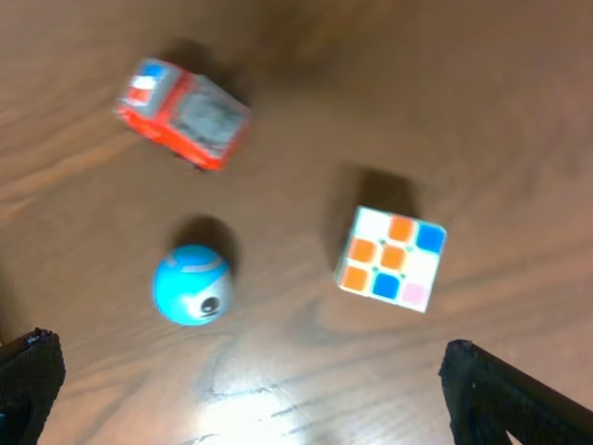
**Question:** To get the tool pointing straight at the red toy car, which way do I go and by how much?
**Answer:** 5.0 centimetres left and 2.7 centimetres up in the tool frame.

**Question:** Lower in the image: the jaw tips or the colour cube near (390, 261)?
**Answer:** In the image, the jaw tips appear lower than the colour cube near (390, 261).

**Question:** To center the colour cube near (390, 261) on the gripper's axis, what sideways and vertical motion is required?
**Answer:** The sideways and vertical offset from the gripper's axis to the colour cube near (390, 261) is 9.1 centimetres right and 6.3 centimetres down.

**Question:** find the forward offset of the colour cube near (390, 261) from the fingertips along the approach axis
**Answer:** Approximately 15.6 centimetres.

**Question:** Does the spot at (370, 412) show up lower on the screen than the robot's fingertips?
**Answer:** Yes.

